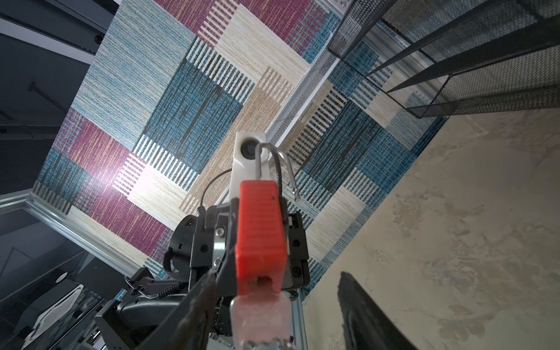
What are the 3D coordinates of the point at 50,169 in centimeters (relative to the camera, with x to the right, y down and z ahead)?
(-74.8, -1.0, 64.7)

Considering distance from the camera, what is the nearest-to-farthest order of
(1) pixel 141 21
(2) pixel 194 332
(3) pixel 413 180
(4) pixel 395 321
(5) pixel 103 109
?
(2) pixel 194 332
(4) pixel 395 321
(3) pixel 413 180
(1) pixel 141 21
(5) pixel 103 109

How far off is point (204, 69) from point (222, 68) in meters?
0.05

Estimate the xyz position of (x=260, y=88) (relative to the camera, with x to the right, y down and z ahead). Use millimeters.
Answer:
(-52, -240, 604)

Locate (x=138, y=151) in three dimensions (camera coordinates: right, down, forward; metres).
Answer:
(-0.448, -0.064, 0.634)

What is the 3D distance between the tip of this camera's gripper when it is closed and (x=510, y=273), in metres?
0.37

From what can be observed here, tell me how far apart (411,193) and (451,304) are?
0.842 ft

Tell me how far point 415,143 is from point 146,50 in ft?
2.85

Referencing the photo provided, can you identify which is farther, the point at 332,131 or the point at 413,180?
the point at 332,131

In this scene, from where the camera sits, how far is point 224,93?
60.5 cm

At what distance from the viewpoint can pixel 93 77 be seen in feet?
1.96

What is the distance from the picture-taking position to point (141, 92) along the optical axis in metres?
0.60

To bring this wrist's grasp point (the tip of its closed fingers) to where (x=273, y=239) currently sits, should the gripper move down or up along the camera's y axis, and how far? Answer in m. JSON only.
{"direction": "up", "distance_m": 0.023}

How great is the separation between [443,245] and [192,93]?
709 mm

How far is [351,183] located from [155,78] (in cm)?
68.8

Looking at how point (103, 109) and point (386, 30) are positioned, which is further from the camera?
point (103, 109)

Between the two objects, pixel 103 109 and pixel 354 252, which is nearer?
pixel 354 252

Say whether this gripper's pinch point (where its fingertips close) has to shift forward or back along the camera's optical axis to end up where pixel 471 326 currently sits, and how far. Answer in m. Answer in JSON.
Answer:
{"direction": "forward", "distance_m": 0.173}

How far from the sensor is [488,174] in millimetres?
364

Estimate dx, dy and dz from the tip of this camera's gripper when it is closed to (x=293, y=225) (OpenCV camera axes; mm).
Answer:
(18, 0, 105)

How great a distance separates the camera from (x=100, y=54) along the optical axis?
1.920 ft

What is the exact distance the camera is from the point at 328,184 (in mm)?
652

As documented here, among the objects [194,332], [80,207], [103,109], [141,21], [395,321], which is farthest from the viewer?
[80,207]

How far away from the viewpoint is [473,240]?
0.33 m

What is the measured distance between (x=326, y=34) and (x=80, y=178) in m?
0.89

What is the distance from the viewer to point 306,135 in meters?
0.63

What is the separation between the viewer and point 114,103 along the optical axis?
0.61 metres
